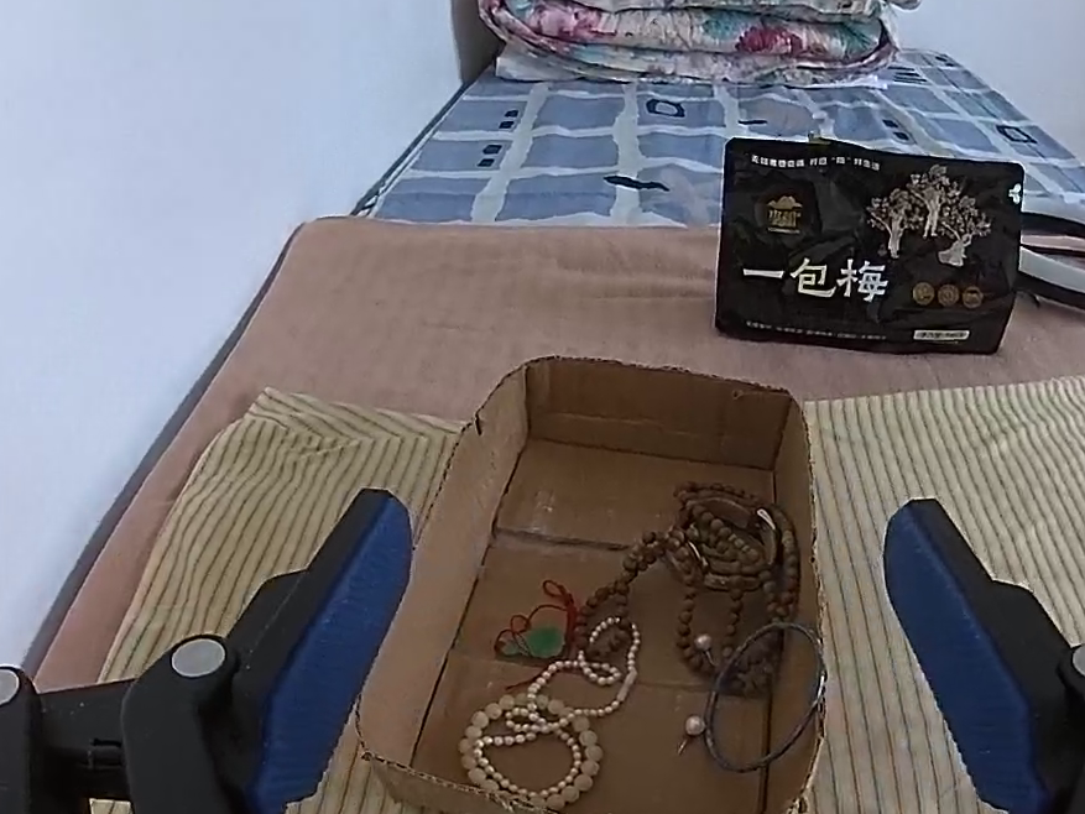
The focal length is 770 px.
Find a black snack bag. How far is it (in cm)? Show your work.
Location: (867, 248)
Opposite edges: (859, 348), (877, 150)
Apparent size = sqrt((877 - 859)**2 + (348 - 150)**2) = 199 px
True size ~ 15.1 cm
Distance = focal length * true size / apparent size = 770 * 15.1 / 199 = 58.4 cm
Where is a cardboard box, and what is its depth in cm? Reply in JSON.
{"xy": [572, 460], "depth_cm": 45.0}
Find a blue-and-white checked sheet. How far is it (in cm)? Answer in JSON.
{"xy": [516, 152], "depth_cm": 96.6}
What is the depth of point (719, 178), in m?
0.874
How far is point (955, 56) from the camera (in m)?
1.685
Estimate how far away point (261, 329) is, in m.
0.563
